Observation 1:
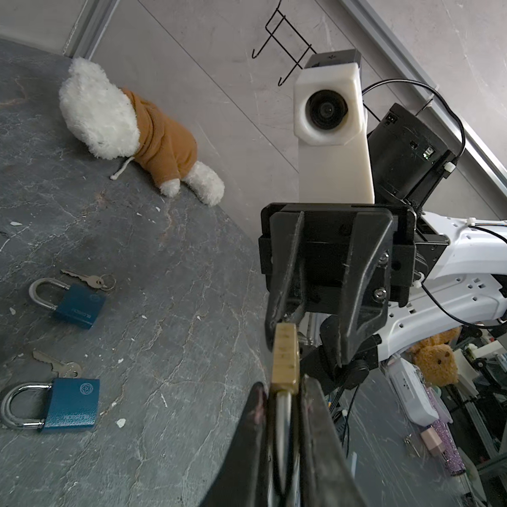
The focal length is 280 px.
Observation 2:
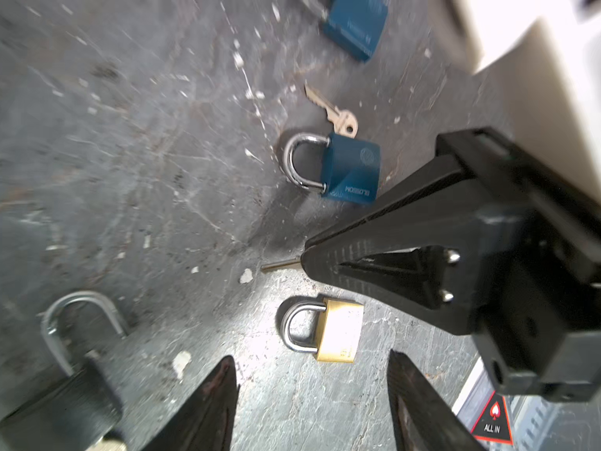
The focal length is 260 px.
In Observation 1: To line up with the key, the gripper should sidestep left.
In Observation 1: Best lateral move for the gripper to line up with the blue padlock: left.
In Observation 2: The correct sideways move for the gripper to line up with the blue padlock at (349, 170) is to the right.
